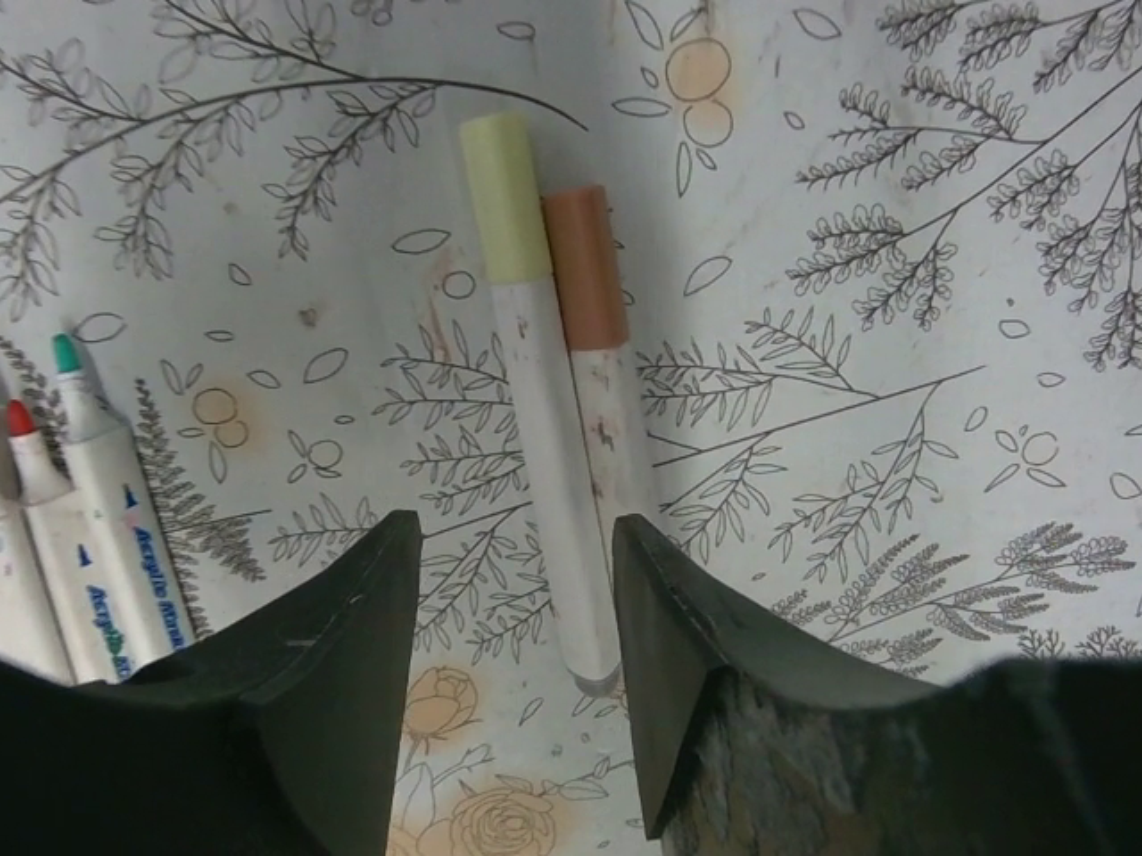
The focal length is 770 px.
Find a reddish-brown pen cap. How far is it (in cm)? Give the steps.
Location: (579, 232)
Endpoints: (572, 192), (599, 348)
Size in the image = √((599 − 572)² + (348 − 192)²) = 158 px
Real size ≈ 3.0 cm
Depth = focal length × real size ÷ size in the image = 770 × 3.0 ÷ 158 = 14.6 cm
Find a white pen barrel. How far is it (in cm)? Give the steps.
Location: (527, 311)
Endpoints: (531, 492), (587, 482)
Size in the image = √((587 − 531)² + (492 − 482)²) = 57 px
Real size ≈ 1.2 cm
Depth = focal length × real size ÷ size in the image = 770 × 1.2 ÷ 57 = 16.2 cm
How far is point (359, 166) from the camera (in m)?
0.149
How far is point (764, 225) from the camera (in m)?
0.156
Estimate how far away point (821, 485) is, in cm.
17.1
